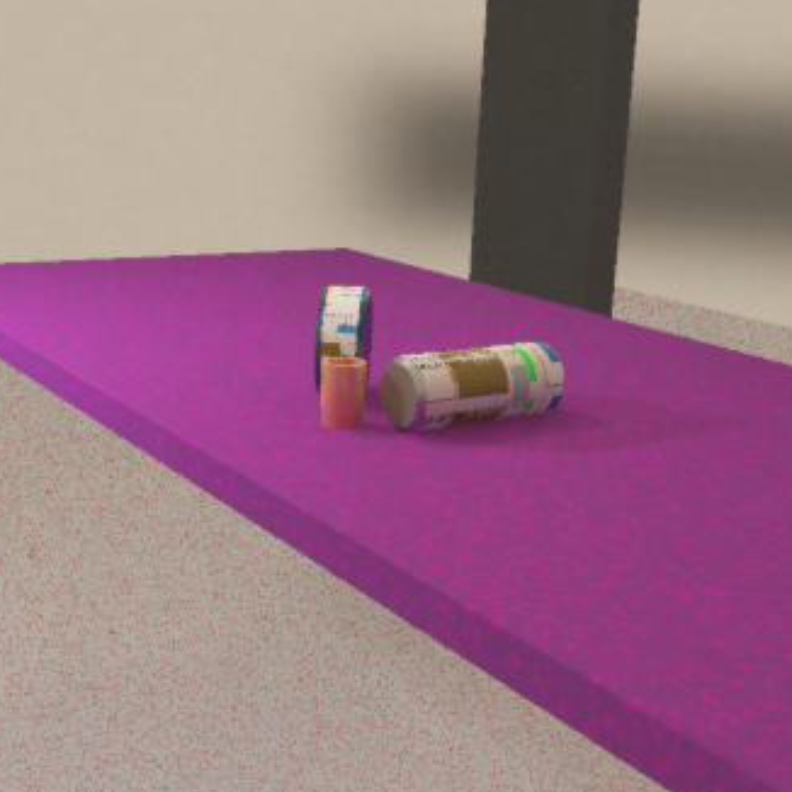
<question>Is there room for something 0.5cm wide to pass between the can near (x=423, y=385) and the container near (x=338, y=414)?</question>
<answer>Yes</answer>
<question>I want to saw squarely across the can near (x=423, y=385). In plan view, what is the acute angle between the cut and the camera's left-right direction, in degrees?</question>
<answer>55</answer>
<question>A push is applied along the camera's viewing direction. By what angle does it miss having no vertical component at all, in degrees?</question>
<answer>15</answer>
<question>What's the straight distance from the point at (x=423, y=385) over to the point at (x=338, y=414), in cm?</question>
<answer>6.6</answer>
